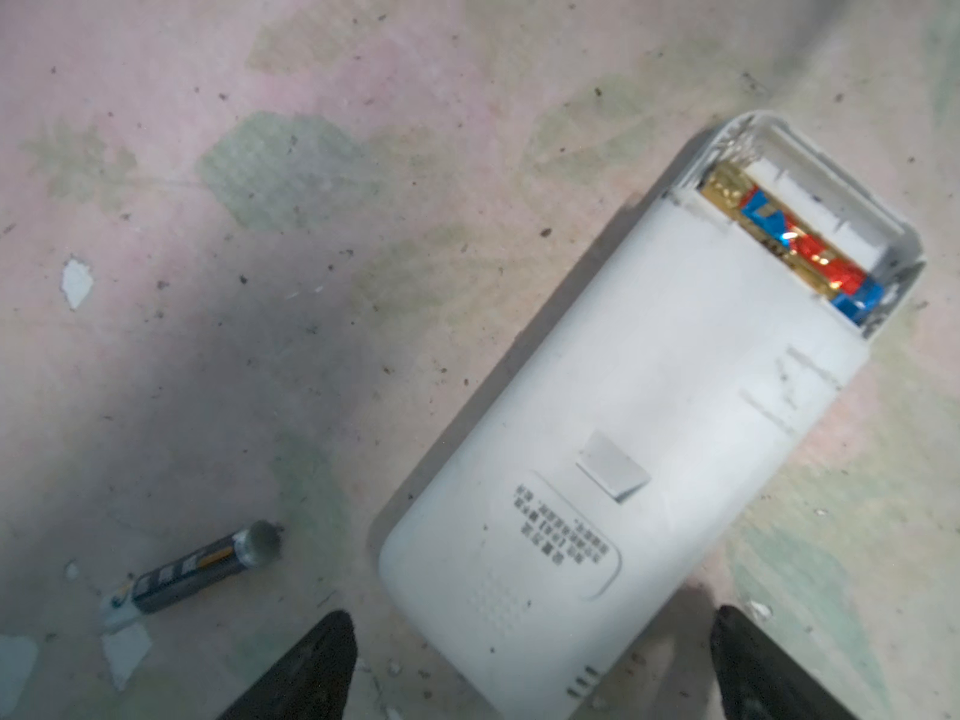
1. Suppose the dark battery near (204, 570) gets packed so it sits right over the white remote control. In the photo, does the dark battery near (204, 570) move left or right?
Right.
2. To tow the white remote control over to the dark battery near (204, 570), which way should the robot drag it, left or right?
Left.
